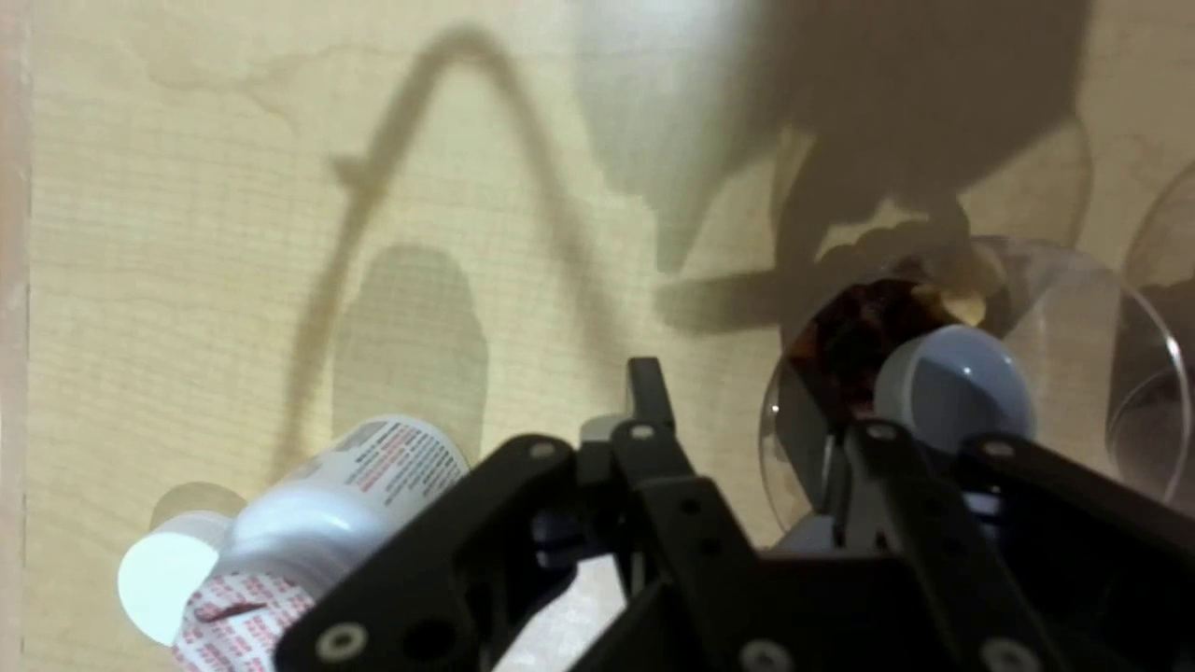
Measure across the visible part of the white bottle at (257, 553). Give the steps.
Real span ≈ 12.9 cm
Endpoints: (130, 618), (458, 451)
Span in pixels = √((458 − 130)² + (618 − 451)²) = 368 px
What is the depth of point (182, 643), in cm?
15.1
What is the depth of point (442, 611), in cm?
8.5
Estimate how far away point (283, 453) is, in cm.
23.8
